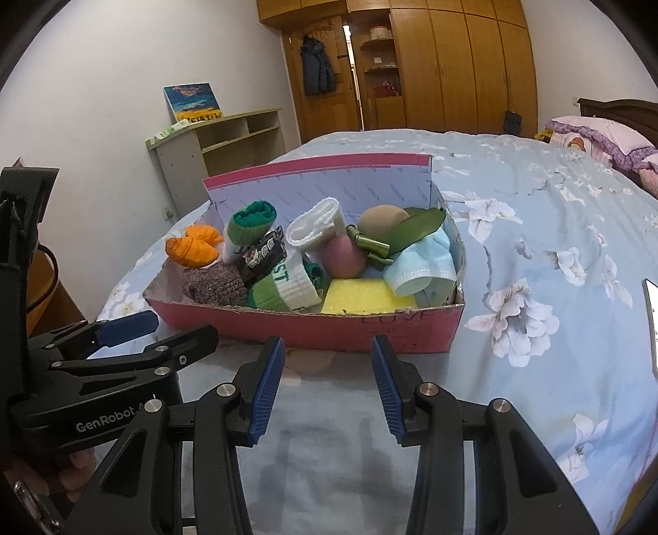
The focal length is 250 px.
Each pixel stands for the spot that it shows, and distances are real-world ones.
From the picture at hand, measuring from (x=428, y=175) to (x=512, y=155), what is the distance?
2.336 feet

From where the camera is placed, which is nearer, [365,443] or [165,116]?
[365,443]

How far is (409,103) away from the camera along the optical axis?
7.129 ft

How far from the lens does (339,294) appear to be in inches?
7.58

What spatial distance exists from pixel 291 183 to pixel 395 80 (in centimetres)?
314.1

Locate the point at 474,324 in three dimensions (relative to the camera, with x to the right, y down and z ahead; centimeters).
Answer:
(11.7, 3.9, 17.8)

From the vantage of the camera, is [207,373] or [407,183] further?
[407,183]

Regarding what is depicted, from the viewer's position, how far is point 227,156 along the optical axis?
1.768 metres

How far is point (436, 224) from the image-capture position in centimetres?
16.1

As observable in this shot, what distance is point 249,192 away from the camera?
0.290 meters

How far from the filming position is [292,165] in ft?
0.842

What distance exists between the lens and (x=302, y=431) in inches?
5.62

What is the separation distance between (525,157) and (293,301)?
917mm

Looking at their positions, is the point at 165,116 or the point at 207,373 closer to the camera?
the point at 207,373

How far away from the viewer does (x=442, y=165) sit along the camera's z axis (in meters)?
0.508

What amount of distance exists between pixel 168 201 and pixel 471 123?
2.939 m

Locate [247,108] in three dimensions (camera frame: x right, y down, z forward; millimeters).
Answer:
(-797, -1640, 1985)

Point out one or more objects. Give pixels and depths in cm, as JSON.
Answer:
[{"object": "red cardboard box", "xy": [313, 329], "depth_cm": 16.6}, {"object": "light blue mask", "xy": [424, 264], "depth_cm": 16.5}, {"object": "yellow sponge", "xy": [362, 296], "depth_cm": 18.6}, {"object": "orange plush", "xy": [193, 247], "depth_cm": 22.4}, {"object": "pink ball", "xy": [344, 257], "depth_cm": 20.4}, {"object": "white sock", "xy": [317, 224], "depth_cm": 19.0}]
